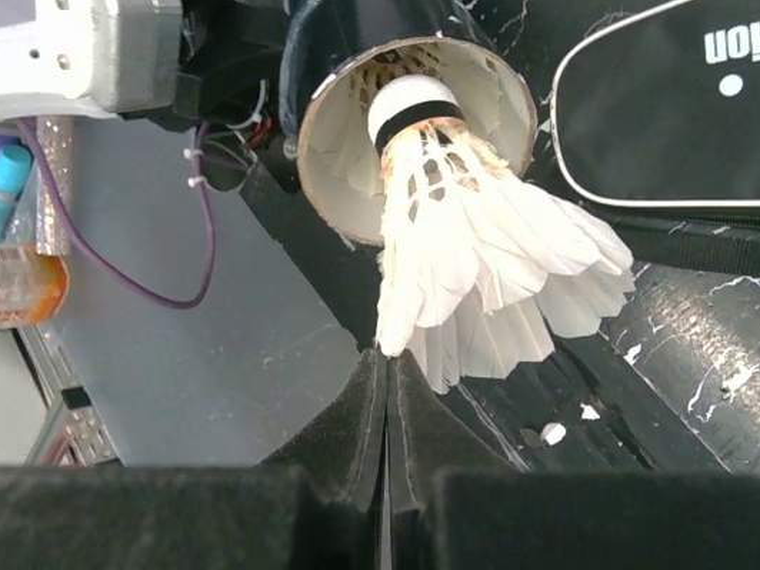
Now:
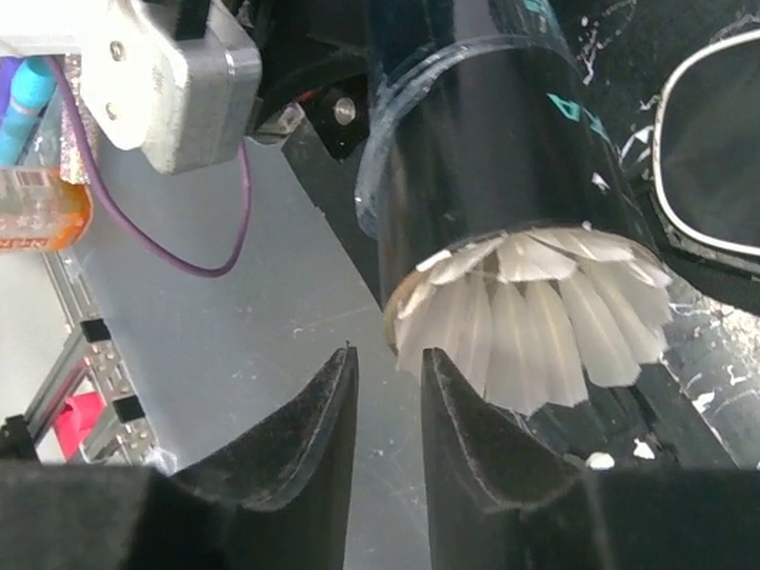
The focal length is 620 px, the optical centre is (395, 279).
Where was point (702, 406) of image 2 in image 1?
[632, 358]
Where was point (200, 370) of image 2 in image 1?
[179, 418]
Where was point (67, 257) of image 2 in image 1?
[46, 331]
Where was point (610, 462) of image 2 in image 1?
[562, 431]
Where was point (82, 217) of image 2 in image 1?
[59, 288]
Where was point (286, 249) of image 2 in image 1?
[250, 284]
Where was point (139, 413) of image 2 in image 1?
hidden
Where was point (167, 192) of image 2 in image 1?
[138, 251]
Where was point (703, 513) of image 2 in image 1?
on the gripper
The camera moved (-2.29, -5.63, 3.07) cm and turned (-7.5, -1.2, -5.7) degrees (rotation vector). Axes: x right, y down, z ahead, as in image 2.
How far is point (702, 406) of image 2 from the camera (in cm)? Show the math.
Match in image 1: (632, 358)
Lens distortion: small
With the camera's turn undone = (632, 358) rotated by (7.5, 1.2, 5.7) degrees = (639, 301)
Disparity in y = 301 − 406 = -105 px
Pixels from centre = 301 − 279 = 22 px
Depth = (focal length × move down − pixels from centre × move ahead) ÷ disparity = (620 × (-5.63) − 22 × 3.07) ÷ (-105) = (-3490.6 − 67.54) ÷ (-105) = -3558.14 ÷ (-105) = 33.9 cm
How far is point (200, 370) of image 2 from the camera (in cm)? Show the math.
Match in image 1: (179, 418)
Lens distortion: small
With the camera's turn undone = (179, 418) rotated by (7.5, 1.2, 5.7) degrees = (189, 313)
Disparity in y = 313 − 370 = -57 px
Pixels from centre = 313 − 279 = 34 px
Depth = (focal length × move down − pixels from centre × move ahead) ÷ disparity = (620 × (-5.63) − 34 × 3.07) ÷ (-57) = (-3490.6 − 104.38) ÷ (-57) = -3594.98 ÷ (-57) = 63.1 cm
